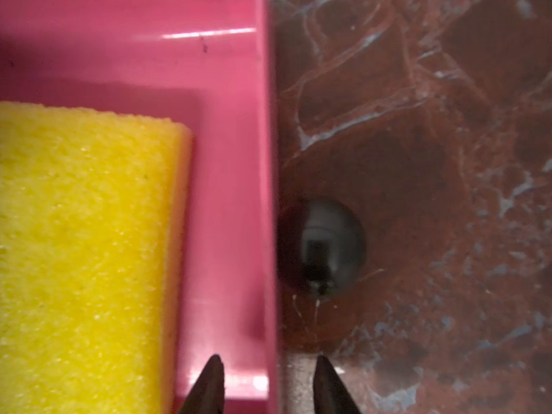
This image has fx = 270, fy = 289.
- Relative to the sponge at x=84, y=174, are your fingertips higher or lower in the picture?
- The fingertips are lower in the picture.
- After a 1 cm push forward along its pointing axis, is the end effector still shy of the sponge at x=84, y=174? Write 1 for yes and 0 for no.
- 1
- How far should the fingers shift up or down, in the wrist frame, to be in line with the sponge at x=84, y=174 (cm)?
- About 5.3 cm up.
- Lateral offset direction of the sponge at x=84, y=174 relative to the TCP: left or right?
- I'm going with left.
